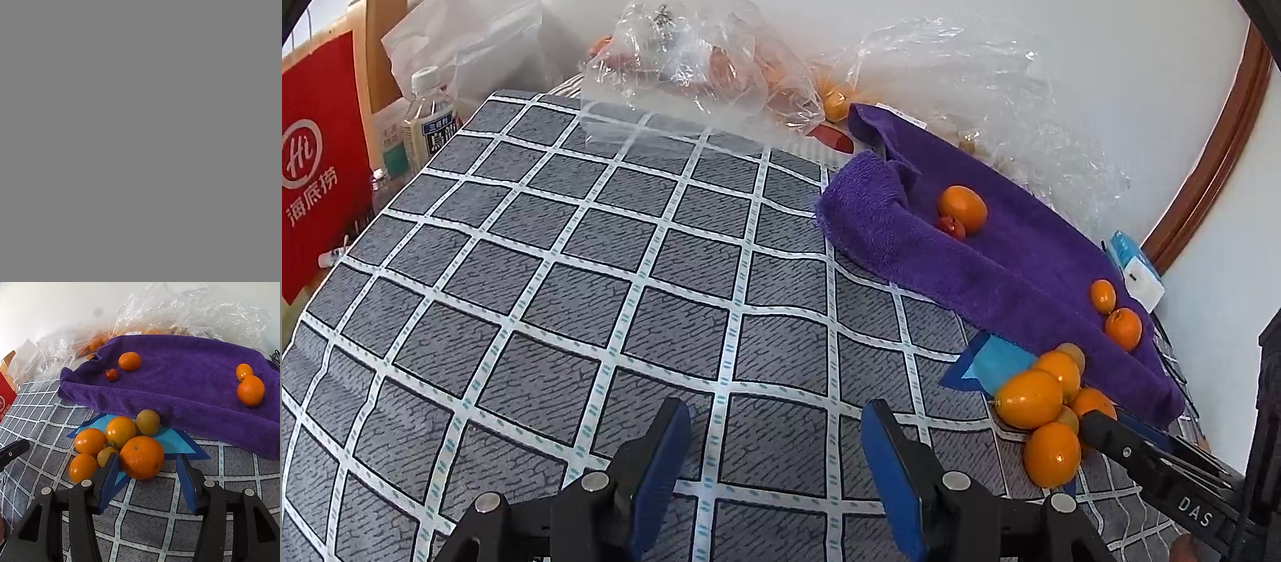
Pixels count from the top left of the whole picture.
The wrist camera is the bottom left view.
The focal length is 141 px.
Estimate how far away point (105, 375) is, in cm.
21.8
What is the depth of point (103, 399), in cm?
16.8
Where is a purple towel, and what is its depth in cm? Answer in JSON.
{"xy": [187, 384], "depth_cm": 19.6}
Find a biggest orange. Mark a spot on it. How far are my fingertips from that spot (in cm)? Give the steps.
Where the fingertips would meet: at (149, 459), depth ~ 12.9 cm
Biggest orange: at (142, 457), depth ~ 11.1 cm
Forward = object depth - fingertip depth = 11.1 - 12.9 = -1.8 cm
Right of the fingertips ~ -0.6 cm
Down from the fingertips ~ -0.7 cm
Total distance = sqrt(forward**2 + right**2 + down**2) = sqrt((-1.8)**2 + (-0.6)**2 + (-0.7)**2) = 2.0 cm
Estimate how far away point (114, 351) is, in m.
0.274
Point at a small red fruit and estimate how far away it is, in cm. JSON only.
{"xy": [111, 375], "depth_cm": 21.6}
